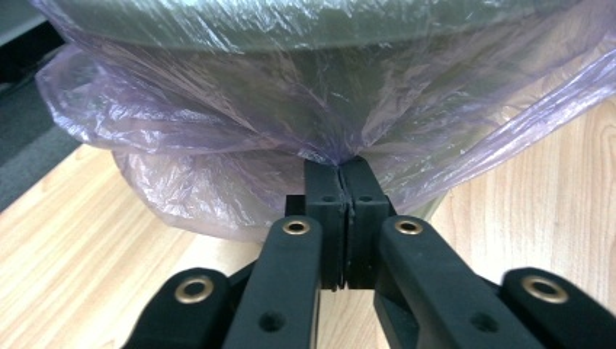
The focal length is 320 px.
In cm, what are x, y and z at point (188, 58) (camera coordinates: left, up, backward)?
(3.1, 2.9, -8.0)

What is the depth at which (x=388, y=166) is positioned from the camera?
128 millimetres

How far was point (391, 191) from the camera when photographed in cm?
14.4

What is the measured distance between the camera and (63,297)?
23.3 centimetres

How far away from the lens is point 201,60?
0.080m

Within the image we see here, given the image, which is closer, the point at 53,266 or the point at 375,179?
the point at 375,179

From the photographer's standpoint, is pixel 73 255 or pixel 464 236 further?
pixel 73 255

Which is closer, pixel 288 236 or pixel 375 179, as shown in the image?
pixel 288 236

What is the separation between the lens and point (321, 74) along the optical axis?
82mm

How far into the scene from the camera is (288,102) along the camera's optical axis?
0.107 m

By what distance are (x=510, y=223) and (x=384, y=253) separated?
8.35 inches

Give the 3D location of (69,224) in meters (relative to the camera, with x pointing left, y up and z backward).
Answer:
(0.210, -0.044, -0.274)

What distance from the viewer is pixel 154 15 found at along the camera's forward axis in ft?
0.246

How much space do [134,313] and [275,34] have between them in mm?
228

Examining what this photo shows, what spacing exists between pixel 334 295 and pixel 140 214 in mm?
181

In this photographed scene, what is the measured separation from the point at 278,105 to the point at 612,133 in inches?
13.17

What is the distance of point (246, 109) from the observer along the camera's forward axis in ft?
0.323

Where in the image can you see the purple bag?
[217,146]
